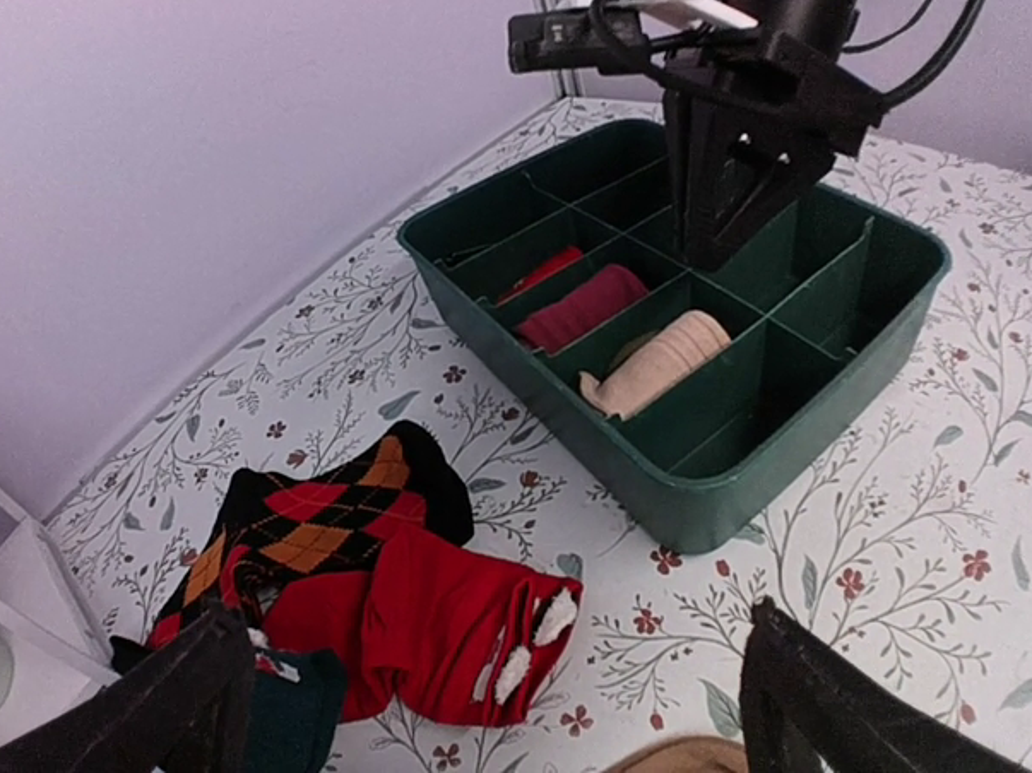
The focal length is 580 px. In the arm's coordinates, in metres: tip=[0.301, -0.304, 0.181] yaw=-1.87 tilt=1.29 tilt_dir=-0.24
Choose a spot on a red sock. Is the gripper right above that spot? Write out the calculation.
Red sock: pixel (449, 628)
Where the gripper would land: (587, 765)
Gap right in the picture ≈ -0.062 m
Gap up in the picture ≈ 0.071 m
Picture right, in the arm's axes = (cos(yaw), sin(yaw)) = (cos(-1.87), sin(-1.87)) = (-0.295, -0.956)
Picture up, in the arm's axes = (-sin(yaw), cos(yaw)) = (0.956, -0.295)
Move = gap right · picture right + gap up · picture up = -0.062 · (-0.295, -0.956) + 0.071 · (0.956, -0.295) = (0.086, 0.038) m
Goal = tip + move = (0.301, -0.304) + (0.086, 0.038) = (0.387, -0.266) m
Length of the move = √(0.086² + 0.038²) = 0.094 m
Lined up (within 0.02 m)? 0.094 ≥ 0.02, so no
